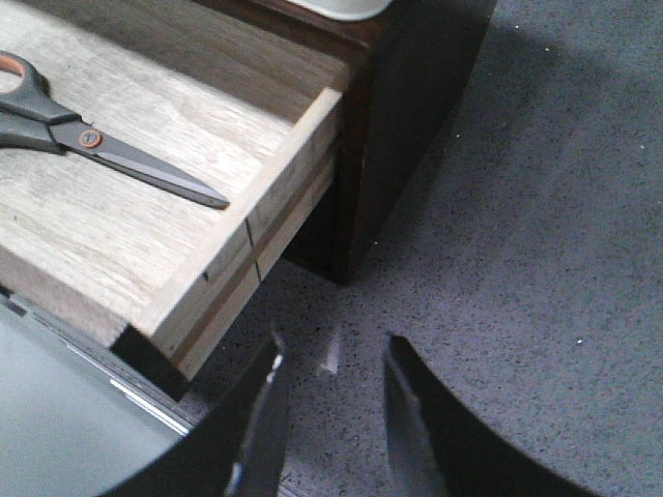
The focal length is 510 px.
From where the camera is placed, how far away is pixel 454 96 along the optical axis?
431mm

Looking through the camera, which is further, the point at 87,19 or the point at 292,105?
the point at 87,19

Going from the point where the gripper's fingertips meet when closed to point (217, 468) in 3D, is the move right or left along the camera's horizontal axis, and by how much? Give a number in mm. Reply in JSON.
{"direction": "left", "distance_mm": 16}

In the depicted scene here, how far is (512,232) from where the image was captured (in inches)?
15.60

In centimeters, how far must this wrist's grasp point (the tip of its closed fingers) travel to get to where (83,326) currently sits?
7.8

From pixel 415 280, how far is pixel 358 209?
10.9 centimetres

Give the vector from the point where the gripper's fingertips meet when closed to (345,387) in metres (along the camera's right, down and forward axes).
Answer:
(0.006, 0.065, 0.209)

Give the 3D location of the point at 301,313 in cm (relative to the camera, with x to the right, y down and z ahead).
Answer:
(-2.3, 5.3, 35.3)

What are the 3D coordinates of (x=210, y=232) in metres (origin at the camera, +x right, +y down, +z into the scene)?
(-0.046, -0.002, 0.185)

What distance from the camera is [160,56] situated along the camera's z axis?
30.9 centimetres

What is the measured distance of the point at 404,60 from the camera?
0.233 m

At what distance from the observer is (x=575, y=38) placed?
0.533 m

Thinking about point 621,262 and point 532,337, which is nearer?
point 532,337

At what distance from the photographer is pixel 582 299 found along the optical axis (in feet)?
1.202

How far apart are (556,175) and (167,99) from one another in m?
0.316

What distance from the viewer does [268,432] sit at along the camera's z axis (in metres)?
0.088

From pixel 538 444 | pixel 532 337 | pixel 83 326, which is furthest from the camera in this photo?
pixel 532 337

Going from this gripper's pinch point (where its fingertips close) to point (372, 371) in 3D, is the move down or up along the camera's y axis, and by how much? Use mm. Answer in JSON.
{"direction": "down", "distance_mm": 56}

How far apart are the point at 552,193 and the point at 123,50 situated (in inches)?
13.18

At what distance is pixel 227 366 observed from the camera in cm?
33.6

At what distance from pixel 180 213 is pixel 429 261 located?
0.196m

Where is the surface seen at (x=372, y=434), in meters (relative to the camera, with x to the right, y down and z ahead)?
(0.023, 0.120, 0.311)

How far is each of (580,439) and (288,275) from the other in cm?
21.5

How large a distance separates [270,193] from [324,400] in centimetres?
17.2

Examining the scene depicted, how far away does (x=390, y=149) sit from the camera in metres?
0.287

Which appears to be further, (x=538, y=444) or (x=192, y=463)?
(x=538, y=444)

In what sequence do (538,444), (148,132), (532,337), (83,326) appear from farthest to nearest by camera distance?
(532,337), (538,444), (148,132), (83,326)
